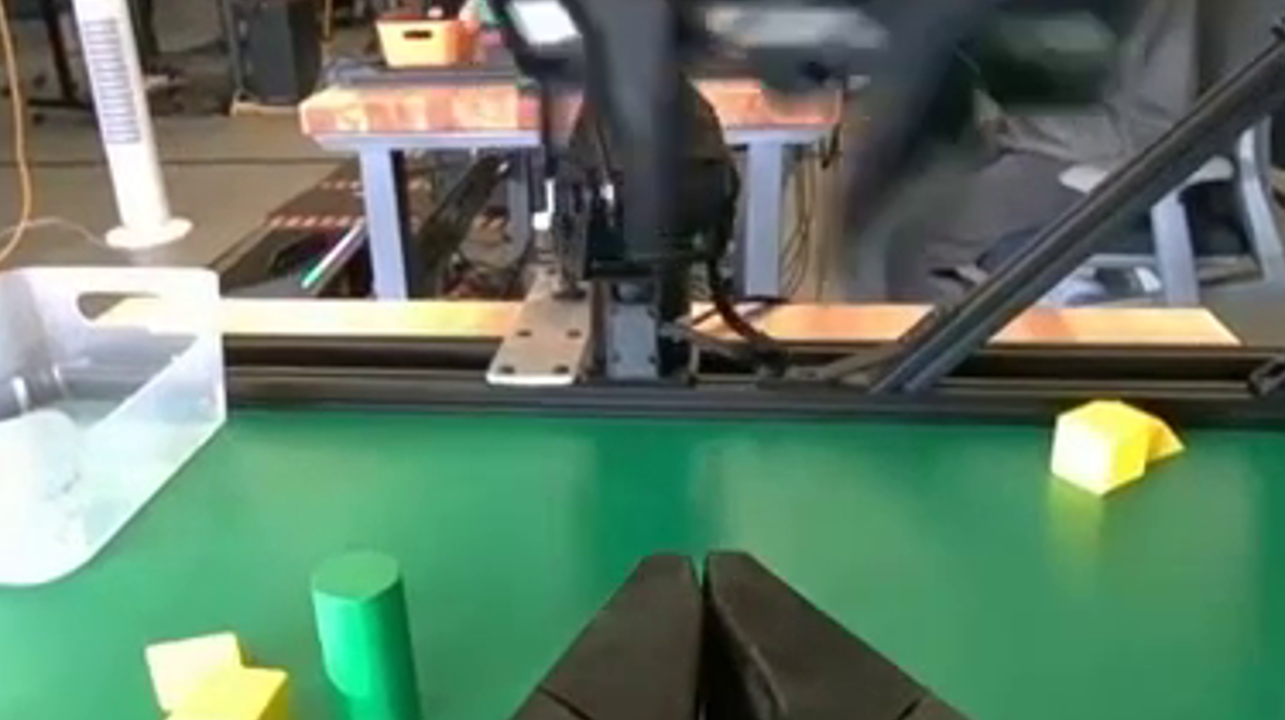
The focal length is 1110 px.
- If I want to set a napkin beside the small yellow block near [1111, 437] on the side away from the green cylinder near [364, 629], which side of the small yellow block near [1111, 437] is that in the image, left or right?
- Right
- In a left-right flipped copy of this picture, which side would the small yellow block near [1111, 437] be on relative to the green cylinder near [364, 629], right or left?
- Left
